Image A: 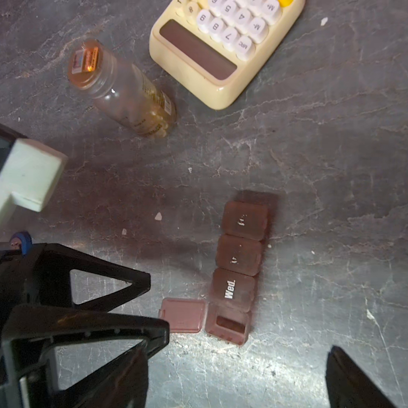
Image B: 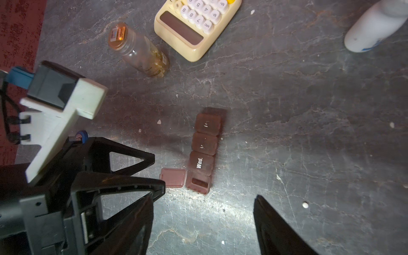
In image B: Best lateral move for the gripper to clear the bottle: right.
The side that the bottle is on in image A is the left.
